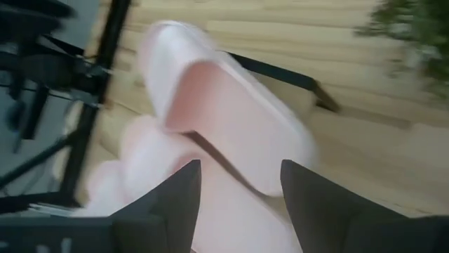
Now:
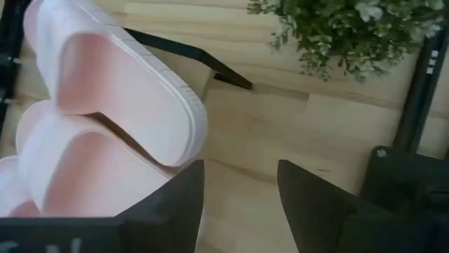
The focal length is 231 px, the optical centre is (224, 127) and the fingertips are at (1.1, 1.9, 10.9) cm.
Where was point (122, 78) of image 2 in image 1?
[227, 102]
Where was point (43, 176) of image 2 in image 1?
[147, 187]
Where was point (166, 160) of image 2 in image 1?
[264, 188]
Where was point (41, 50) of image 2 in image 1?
[153, 74]
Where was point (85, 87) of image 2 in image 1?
[189, 108]
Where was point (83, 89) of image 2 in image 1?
[187, 110]
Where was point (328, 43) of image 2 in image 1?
out of view
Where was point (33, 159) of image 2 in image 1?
[139, 171]
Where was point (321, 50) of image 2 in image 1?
out of view
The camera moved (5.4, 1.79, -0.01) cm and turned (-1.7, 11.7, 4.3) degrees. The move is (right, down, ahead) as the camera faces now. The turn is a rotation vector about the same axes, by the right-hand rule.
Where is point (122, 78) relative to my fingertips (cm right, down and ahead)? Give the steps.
Same point in image 1: (227, 102)
Lens distortion: small
Without the rotation = (227, 102) rotated by (1.7, -11.7, -4.3) degrees = (177, 96)
Disparity in x = 177 - 122 = 55 px
Pixels from centre = 177 - 224 = -47 px
Depth = (focal length · move right - pixels from centre · move ahead) / disparity = (231 · 5.4 - (-47) · (-0.01)) / 55 = (1247.4 - 0.47) / 55 = 1246.93 / 55 = 22.7 cm
Right of the camera = (x - centre x) · depth / focal length = (122 - 224) · 22.7 / 231 = -10.0 cm
Down from the camera = (y - centre y) · depth / focal length = (78 - 127) · 22.7 / 231 = -4.8 cm
Offset = (right, down, depth) - fingertips = (-10.0, -4.8, 22.7) - (1.1, 1.9, 10.9) = (-11.1, -6.7, 11.8) cm
Between the fingers? no
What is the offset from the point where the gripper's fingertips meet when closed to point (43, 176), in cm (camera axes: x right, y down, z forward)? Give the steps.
Same point in image 1: (147, 187)
Lens distortion: small
Without the rotation = (147, 187) rotated by (1.7, -11.7, -4.3) degrees = (96, 193)
Disparity in x = 96 - 43 = 53 px
Pixels from centre = 96 - 224 = -128 px
Depth = (focal length · move right - pixels from centre · move ahead) / disparity = (231 · 5.4 - (-128) · (-0.01)) / 53 = (1247.4 - 1.28) / 53 = 1246.12 / 53 = 23.5 cm
Right of the camera ≈ -18.7 cm
Down from the camera ≈ 5.1 cm
Offset = (right, down, depth) - fingertips = (-18.7, 5.1, 23.5) - (1.1, 1.9, 10.9) = (-19.8, 3.2, 12.6) cm
Between the fingers? no
